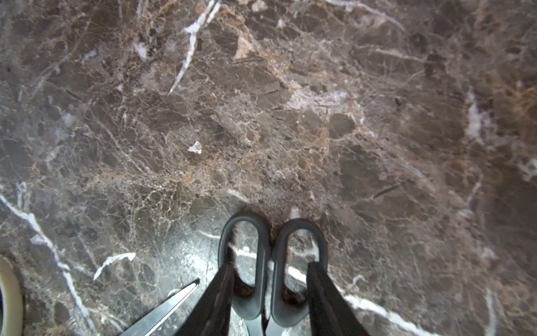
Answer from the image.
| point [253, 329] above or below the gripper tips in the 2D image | below |
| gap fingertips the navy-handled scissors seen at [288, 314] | 5.3 centimeters |
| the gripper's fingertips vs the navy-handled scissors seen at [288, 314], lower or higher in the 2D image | higher |
